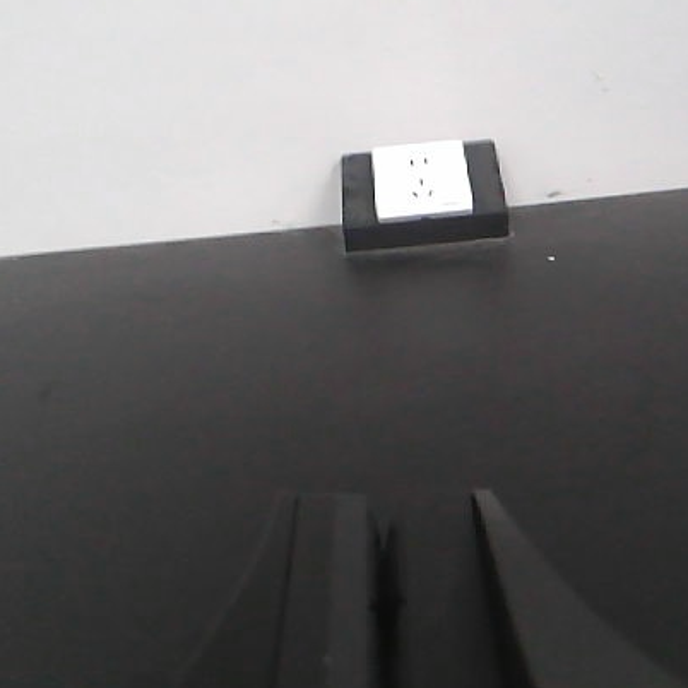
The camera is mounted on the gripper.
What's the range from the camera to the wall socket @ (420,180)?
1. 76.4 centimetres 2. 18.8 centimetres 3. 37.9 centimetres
1
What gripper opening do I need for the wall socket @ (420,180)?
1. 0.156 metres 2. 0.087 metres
2
